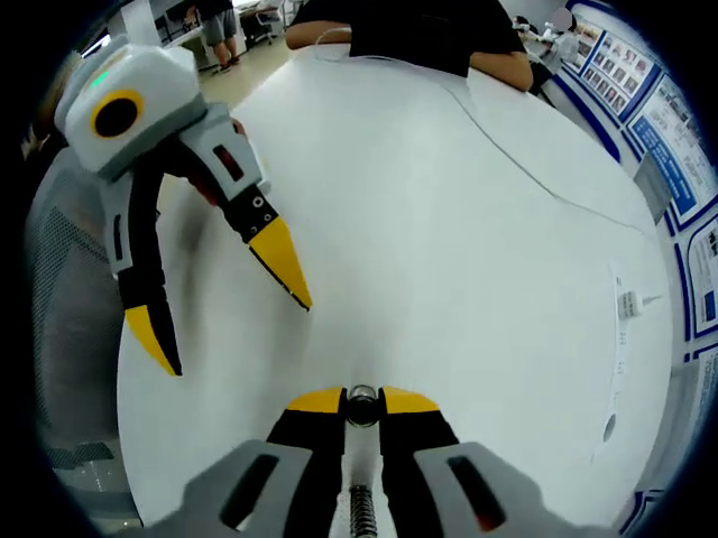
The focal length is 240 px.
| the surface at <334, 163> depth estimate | 20.0 centimetres. |
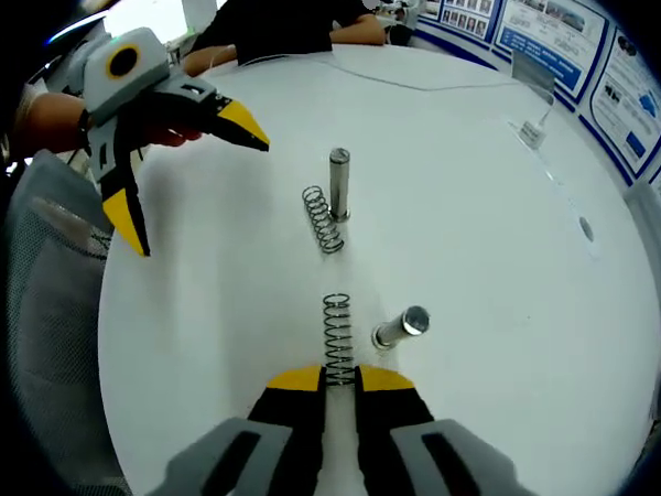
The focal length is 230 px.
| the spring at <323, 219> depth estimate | 16.6 centimetres. |
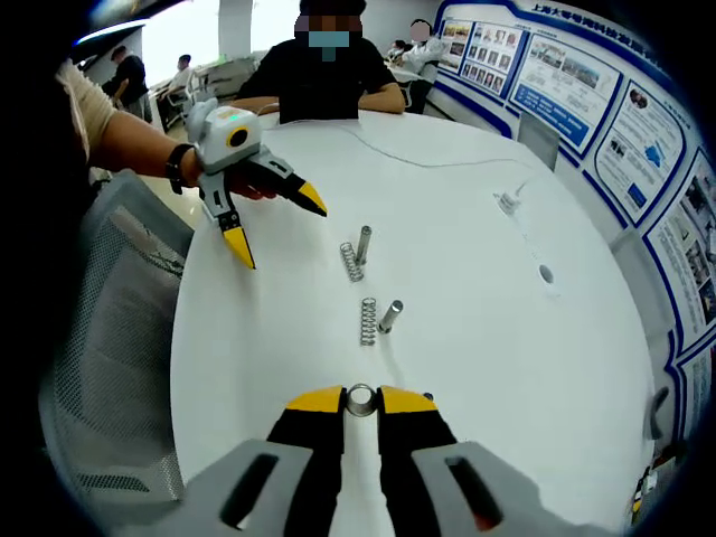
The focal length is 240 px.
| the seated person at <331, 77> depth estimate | 53.8 centimetres. |
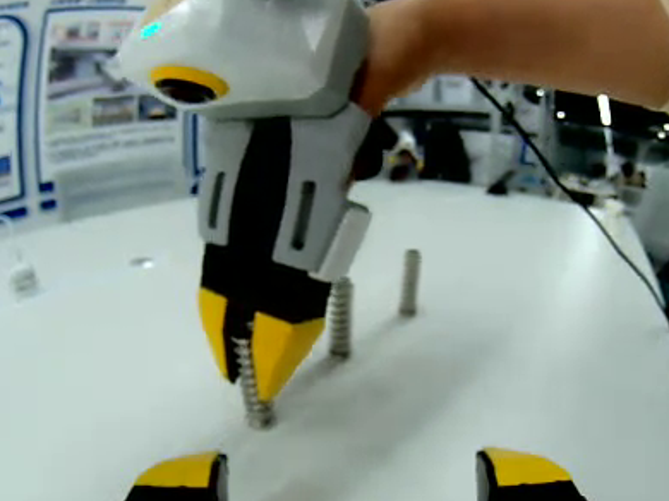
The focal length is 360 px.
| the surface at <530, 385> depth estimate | 20.7 centimetres. |
